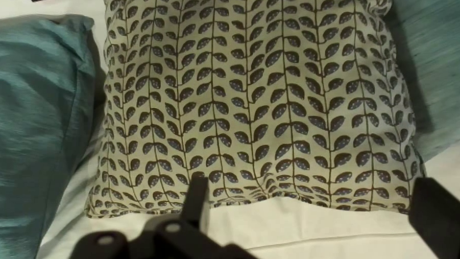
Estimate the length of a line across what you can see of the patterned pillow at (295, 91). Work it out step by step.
True size: about 38.4 cm
Edges: (105, 91), (406, 91)
Apparent size = 406 - 105 = 301 px
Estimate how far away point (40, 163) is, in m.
0.57
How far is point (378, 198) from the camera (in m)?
0.42
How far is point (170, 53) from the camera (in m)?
0.47
